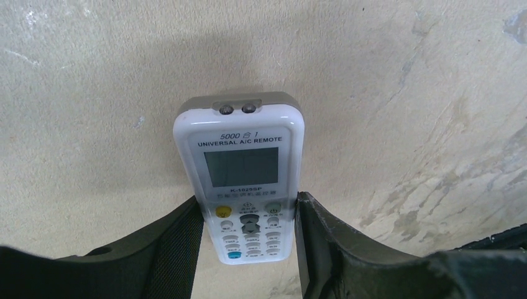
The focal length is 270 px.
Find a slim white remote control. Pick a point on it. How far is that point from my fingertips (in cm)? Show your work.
Where the fingertips would meet: at (253, 195), depth ~ 14.8 cm
Slim white remote control: at (239, 156), depth ~ 10.4 cm
Forward = object depth - fingertip depth = 10.4 - 14.8 = -4.4 cm
Right of the fingertips ~ -0.3 cm
Down from the fingertips ~ -2.3 cm
Total distance = sqrt(forward**2 + right**2 + down**2) = sqrt((-4.4)**2 + (-0.3)**2 + (-2.3)**2) = 5.0 cm
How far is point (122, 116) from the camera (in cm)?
12.7
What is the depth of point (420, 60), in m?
0.156
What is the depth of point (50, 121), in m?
0.120
